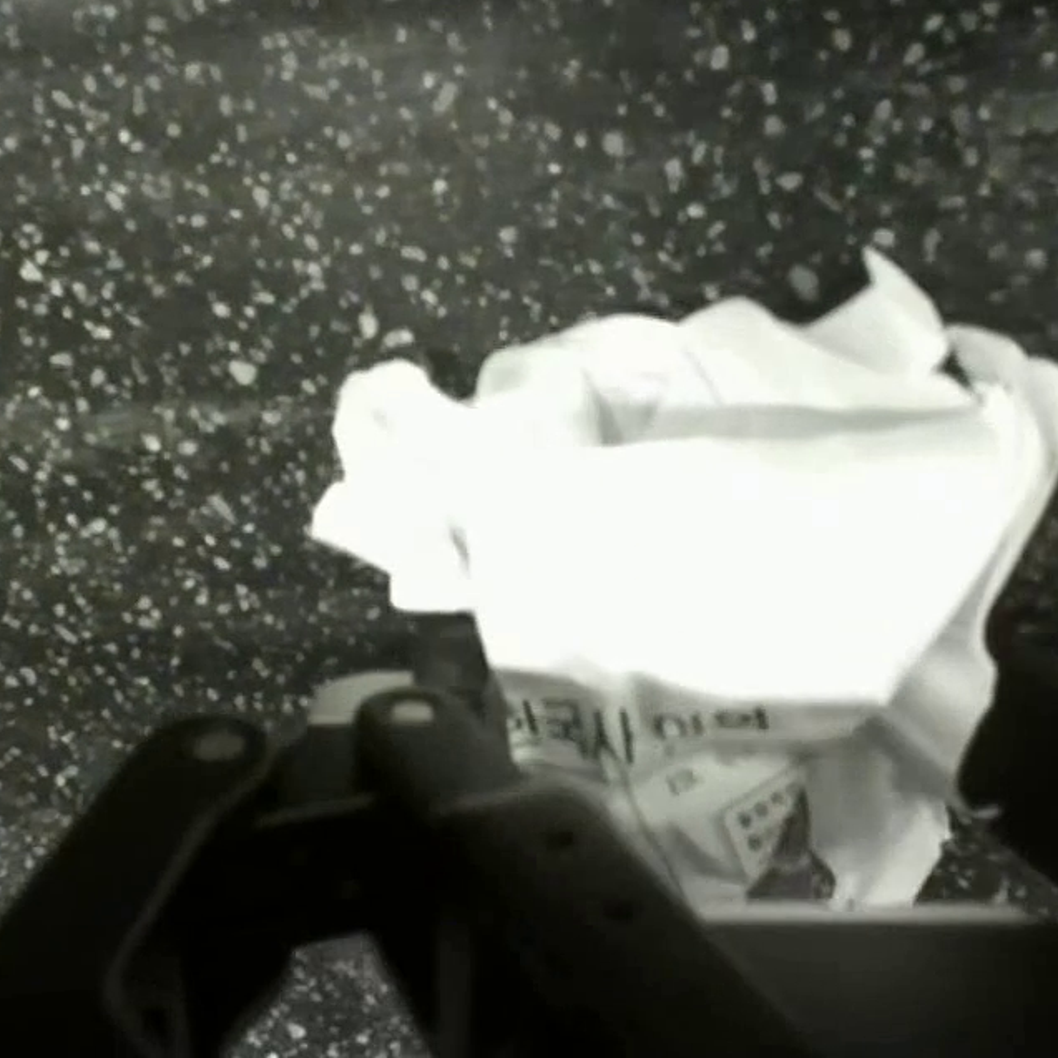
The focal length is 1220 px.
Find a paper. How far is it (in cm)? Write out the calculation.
Pixel: (713, 507)
Endpoints: (335, 439), (982, 635)
Size in pixels = √((982 - 335)² + (635 - 439)²) = 676 px
Physical size ≈ 8.1 cm
Distance = focal length · physical size / size in pixels = 1220 · 8.1 / 676 = 14.6 cm
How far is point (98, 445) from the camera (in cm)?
17.8
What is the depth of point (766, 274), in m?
0.146
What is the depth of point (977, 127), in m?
0.134
